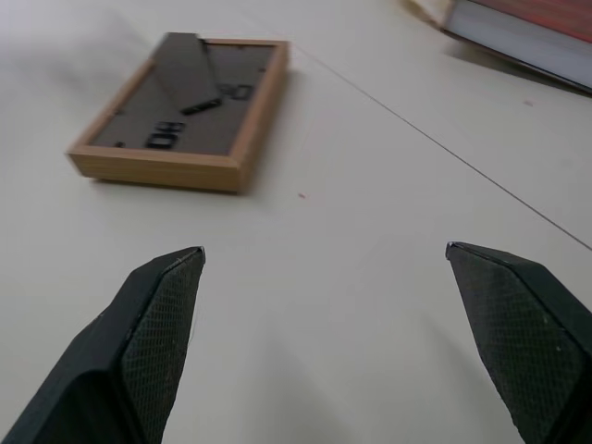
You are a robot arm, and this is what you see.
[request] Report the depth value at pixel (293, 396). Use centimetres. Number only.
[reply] 14.2
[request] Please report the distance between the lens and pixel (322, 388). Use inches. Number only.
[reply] 5.7
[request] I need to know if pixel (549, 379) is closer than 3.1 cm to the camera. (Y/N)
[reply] N.
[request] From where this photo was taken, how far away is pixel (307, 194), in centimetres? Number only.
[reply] 22.6
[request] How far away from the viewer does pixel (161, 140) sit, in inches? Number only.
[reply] 8.9
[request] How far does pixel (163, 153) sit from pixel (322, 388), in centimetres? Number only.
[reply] 15.9
